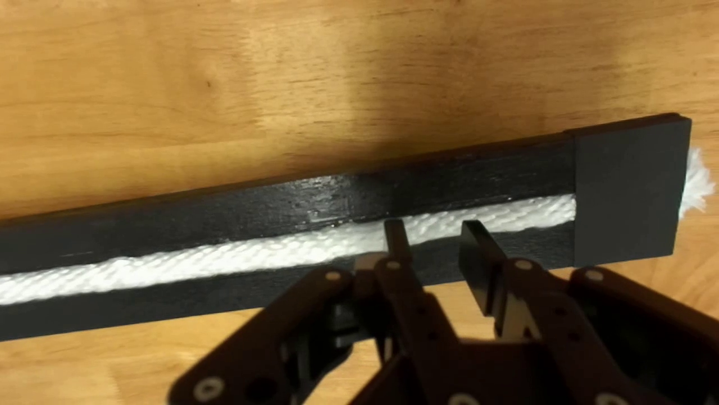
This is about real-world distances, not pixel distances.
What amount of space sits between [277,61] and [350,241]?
0.354 feet

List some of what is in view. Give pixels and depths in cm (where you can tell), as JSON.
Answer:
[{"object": "table", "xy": [140, 84], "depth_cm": 23.4}, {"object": "black rail", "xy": [224, 216], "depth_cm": 20.3}, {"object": "white rope", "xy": [241, 257]}]

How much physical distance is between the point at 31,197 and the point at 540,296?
0.301 m

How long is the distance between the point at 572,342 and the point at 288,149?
0.630 ft

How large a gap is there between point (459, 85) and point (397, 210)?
0.274 ft

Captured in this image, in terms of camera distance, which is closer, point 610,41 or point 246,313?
point 610,41

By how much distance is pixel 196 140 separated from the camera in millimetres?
245

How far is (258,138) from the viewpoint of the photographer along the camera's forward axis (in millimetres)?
244

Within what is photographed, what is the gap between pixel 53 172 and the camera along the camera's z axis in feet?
0.839

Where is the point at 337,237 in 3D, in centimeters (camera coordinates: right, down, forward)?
(-1.2, 1.6, 20.5)

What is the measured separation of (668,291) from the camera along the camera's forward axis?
0.274 m

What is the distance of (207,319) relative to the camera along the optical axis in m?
0.294

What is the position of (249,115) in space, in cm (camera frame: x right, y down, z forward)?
(-6.5, -5.2, 23.9)

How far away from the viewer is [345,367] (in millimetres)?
309

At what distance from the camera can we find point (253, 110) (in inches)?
9.35

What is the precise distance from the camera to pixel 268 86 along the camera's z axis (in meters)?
0.232

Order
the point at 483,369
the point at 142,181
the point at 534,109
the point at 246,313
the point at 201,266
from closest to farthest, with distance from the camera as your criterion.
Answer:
the point at 483,369 → the point at 201,266 → the point at 534,109 → the point at 142,181 → the point at 246,313

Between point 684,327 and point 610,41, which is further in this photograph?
point 610,41
